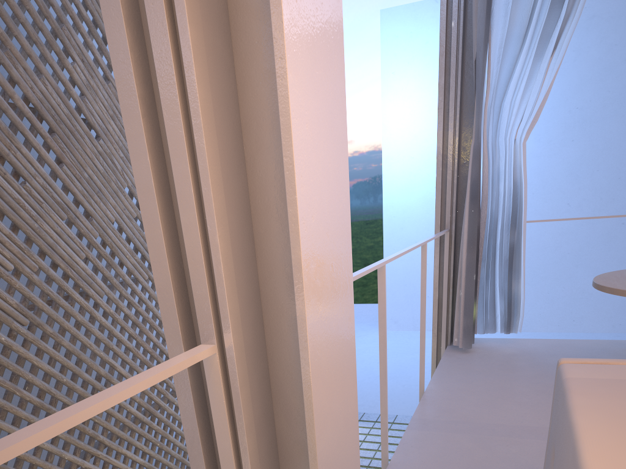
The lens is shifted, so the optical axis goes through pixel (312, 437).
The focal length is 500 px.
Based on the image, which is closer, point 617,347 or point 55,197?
point 617,347

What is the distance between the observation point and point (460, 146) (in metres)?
1.99

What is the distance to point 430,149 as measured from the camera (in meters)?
7.36

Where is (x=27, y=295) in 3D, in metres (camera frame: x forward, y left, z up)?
(2.08, 1.18, 0.59)

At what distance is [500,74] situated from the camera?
1803 millimetres

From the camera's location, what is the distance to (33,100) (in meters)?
2.07

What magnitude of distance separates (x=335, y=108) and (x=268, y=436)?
34 centimetres

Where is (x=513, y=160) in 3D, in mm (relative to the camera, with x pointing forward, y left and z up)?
(1914, -762, 1050)

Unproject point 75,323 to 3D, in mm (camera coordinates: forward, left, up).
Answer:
(2458, 1160, 551)

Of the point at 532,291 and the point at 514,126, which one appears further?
the point at 532,291

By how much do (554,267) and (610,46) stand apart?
8.60 ft

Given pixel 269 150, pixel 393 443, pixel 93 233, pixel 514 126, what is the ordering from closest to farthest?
pixel 269 150 < pixel 514 126 < pixel 93 233 < pixel 393 443

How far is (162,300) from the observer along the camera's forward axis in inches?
19.6

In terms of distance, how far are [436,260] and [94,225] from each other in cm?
165

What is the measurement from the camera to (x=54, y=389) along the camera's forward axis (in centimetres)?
224

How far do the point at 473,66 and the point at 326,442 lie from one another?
6.61ft

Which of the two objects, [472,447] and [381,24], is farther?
[381,24]

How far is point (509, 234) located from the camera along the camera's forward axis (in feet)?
6.61

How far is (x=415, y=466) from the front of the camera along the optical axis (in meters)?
1.25

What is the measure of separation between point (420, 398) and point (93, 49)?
2312 mm

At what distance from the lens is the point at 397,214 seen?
310 inches

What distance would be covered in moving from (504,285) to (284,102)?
75.4 inches

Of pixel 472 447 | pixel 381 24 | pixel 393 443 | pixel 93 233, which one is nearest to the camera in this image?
pixel 472 447
